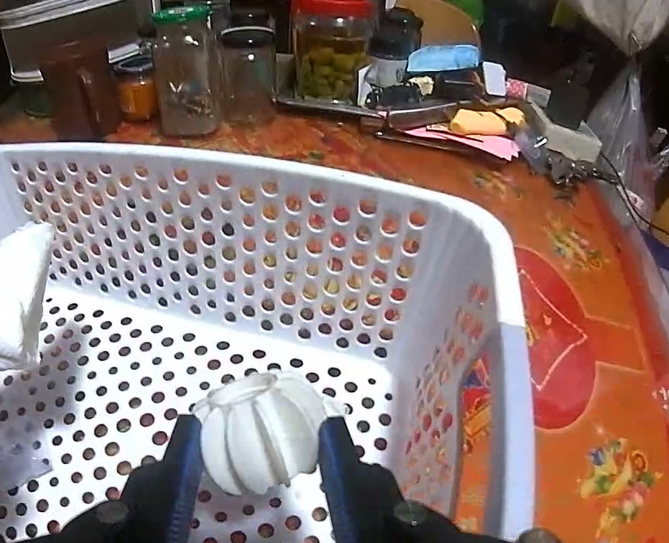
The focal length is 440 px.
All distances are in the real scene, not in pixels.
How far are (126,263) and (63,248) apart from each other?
1.98 inches

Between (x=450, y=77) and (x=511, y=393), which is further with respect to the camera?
(x=450, y=77)

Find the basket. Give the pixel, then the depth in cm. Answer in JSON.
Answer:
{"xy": [502, 281], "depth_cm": 15.6}

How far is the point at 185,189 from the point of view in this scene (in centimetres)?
21.2

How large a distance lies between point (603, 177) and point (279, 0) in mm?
733

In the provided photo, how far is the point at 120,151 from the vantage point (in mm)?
202

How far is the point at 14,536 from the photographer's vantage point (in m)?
0.154

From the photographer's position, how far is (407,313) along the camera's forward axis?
22.9 cm

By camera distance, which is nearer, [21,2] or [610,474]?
[610,474]

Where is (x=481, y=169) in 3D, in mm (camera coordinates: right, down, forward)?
(166, -114, 466)

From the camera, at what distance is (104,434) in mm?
206

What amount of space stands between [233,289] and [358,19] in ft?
1.243

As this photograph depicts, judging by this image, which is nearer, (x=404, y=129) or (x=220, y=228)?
(x=220, y=228)

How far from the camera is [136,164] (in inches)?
8.11

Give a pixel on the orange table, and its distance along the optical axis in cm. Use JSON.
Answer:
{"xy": [610, 396], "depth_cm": 27.5}

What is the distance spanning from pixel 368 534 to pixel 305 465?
0.174 ft

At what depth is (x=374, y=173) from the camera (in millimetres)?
437

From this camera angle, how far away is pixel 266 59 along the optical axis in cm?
44.4

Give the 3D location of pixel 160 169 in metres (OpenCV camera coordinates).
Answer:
(-0.086, -0.053, 0.206)

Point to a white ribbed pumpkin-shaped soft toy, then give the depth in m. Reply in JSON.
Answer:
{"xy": [258, 439], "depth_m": 0.118}
